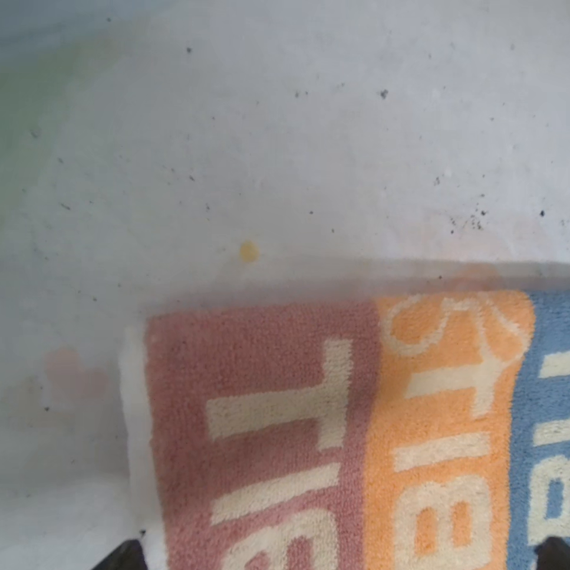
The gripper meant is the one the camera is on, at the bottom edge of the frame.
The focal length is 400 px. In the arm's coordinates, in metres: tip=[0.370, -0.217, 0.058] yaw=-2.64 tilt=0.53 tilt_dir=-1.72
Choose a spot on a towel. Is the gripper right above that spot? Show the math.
Towel: pixel (368, 448)
Going straight down, the gripper lands at: (300, 497)
Gap right in the picture ~ 0.024 m
Gap up in the picture ~ 0.013 m
Picture right, in the arm's axes = (cos(yaw), sin(yaw)) = (cos(-2.64), sin(-2.64)) = (-0.877, -0.481)
Picture up, in the arm's axes = (-sin(yaw), cos(yaw)) = (0.481, -0.877)
Move = gap right * picture right + gap up * picture up = 0.024 * (-0.877, -0.481) + 0.013 * (0.481, -0.877) = (-0.015, -0.023) m
Goal = tip + move = (0.370, -0.217) + (-0.015, -0.023) = (0.355, -0.240) m
Length of the move = sqrt((-0.015)**2 + (-0.023)**2) = 0.027 m
Lined up (within 0.02 m)? 0.027 >= 0.02, so no
